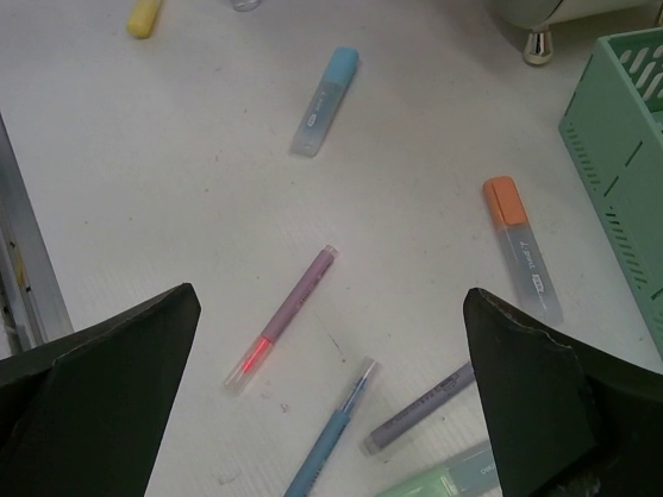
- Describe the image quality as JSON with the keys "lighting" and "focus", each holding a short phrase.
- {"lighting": "dim and fairly even", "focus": "slightly soft but objects are clear"}
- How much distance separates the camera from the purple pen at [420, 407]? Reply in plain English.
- That's 284 millimeters.
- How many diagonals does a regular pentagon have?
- A regular pentagon has five diagonals.
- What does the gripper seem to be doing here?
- It seems to be about to pick up pens and highlighters scattered on a white surface, perhaps to tidy them away.
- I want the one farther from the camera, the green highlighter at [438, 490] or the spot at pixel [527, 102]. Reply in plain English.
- The more distant is the spot at pixel [527, 102].
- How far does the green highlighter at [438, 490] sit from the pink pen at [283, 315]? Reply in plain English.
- About 145 millimeters apart.
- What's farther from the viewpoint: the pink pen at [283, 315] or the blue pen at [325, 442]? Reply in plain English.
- The farther one is the pink pen.
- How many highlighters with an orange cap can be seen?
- There is one highlighter with an orange cap.
